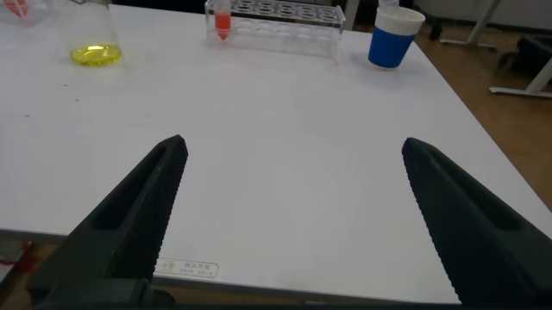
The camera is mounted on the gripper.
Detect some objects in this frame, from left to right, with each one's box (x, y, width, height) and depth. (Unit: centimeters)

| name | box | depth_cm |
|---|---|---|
| glass beaker with yellow liquid | [47, 0, 75, 66] | 39.4 |
| clear container with red liquid | [205, 0, 140, 61] | 60.0 |
| blue and white paper cup | [368, 7, 57, 61] | 44.4 |

